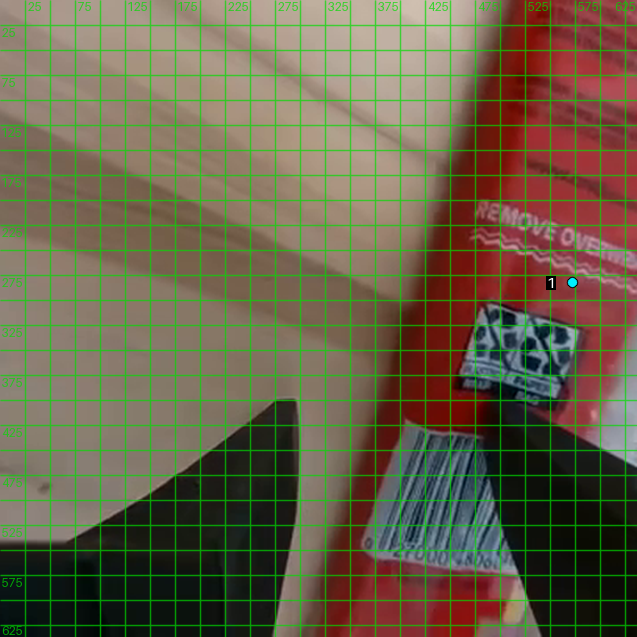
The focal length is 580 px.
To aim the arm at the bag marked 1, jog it 0.03m to the right and 0.02m up.
